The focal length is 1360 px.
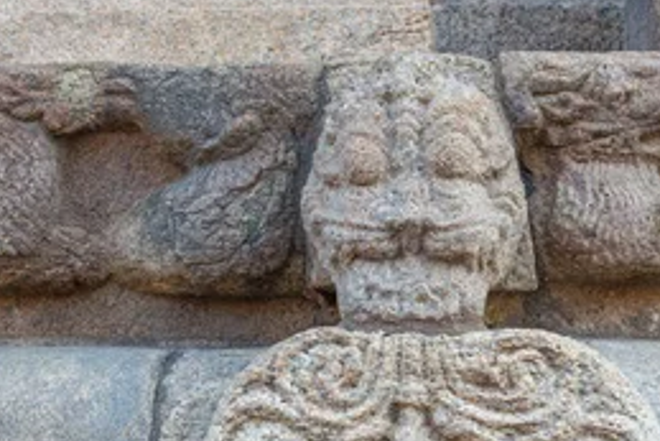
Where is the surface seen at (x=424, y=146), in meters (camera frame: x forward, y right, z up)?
(1.86, 0.13, 0.10)

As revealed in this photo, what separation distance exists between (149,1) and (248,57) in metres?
0.24

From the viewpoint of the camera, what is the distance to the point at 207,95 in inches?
80.8

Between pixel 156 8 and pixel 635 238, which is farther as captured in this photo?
pixel 156 8

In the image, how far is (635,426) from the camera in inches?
68.4

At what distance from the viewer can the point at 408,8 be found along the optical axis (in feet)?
8.30

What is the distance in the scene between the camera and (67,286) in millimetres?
2080

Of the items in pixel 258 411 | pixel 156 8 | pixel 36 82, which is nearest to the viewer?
pixel 258 411

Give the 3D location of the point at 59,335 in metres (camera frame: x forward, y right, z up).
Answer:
(2.11, -0.41, -0.18)

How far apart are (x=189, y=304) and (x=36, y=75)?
16.3 inches

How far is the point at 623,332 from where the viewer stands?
2.03 metres

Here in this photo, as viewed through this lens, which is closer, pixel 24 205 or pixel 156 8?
pixel 24 205

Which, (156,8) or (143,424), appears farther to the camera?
(156,8)

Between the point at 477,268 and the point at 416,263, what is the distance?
9 centimetres

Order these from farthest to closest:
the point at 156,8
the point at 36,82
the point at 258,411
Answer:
1. the point at 156,8
2. the point at 36,82
3. the point at 258,411

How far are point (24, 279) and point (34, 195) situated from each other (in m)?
0.13

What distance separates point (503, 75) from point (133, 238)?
601mm

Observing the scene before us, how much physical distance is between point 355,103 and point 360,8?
0.67 metres

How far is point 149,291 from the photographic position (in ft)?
6.83

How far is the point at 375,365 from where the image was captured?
1.77m

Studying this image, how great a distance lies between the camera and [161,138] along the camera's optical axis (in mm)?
2080

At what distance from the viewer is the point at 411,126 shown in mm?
1862

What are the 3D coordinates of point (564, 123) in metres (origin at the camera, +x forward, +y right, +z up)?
(1.98, 0.34, 0.14)
